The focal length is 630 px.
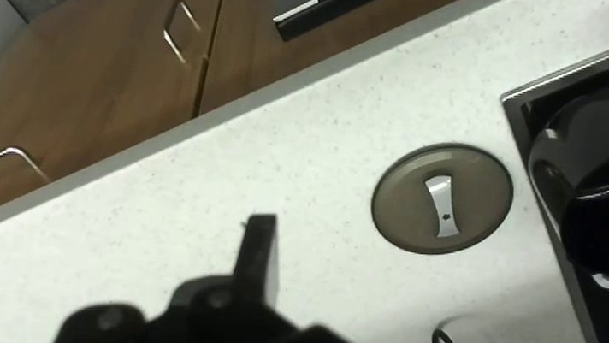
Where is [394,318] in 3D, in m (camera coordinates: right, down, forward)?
(0.085, 0.138, 0.591)

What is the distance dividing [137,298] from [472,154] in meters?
0.315

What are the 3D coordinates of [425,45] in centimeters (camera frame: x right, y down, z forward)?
(8.2, -8.5, 41.9)

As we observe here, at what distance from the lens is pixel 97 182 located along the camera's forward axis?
0.483 meters

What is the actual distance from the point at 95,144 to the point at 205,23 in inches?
8.72

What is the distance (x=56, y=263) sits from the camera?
0.533 metres

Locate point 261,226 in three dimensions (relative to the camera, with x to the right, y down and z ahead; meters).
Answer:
(-0.010, 0.013, 0.147)

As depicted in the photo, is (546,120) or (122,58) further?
(122,58)

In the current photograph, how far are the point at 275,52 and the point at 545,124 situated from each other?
9.23 inches

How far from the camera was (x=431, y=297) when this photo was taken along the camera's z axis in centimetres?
57.4

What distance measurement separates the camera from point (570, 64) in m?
0.428

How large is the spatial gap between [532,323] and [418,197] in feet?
0.690

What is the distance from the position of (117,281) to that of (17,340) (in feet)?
0.414

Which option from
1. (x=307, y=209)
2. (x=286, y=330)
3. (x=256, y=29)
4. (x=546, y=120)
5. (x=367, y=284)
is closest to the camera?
(x=286, y=330)

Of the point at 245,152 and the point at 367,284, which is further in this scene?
the point at 367,284

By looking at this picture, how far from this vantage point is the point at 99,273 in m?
0.542

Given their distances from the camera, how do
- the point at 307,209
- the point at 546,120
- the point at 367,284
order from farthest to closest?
the point at 367,284 → the point at 307,209 → the point at 546,120

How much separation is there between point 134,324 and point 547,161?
382 mm

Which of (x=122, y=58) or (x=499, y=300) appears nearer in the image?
(x=499, y=300)

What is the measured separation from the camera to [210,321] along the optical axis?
0.111 m

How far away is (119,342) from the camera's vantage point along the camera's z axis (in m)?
0.104

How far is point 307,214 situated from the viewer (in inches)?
20.05

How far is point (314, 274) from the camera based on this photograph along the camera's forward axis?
1.810ft
